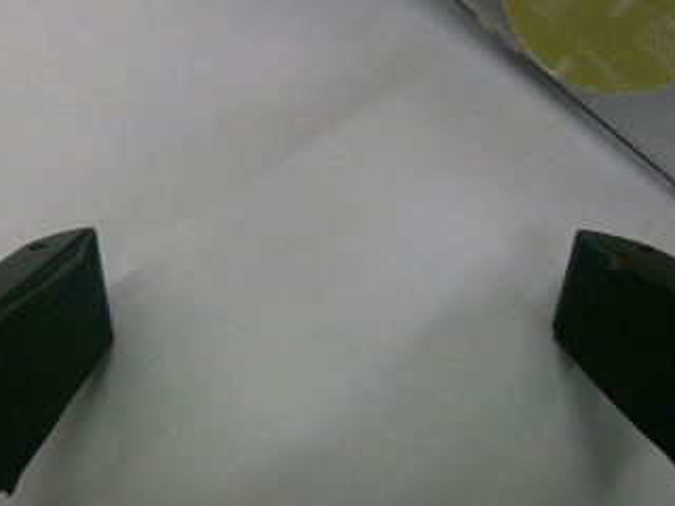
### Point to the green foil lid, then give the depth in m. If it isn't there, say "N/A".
(623, 34), 0.101 metres

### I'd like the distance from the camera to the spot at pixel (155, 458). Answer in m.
0.086 metres

